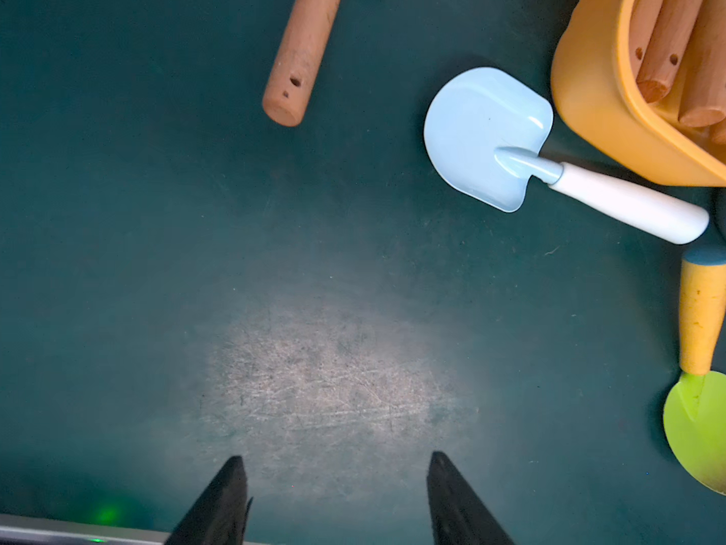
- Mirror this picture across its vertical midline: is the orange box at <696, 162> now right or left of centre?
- left
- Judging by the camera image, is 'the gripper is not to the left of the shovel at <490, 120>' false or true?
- false
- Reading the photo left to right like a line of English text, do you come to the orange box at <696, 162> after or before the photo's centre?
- after
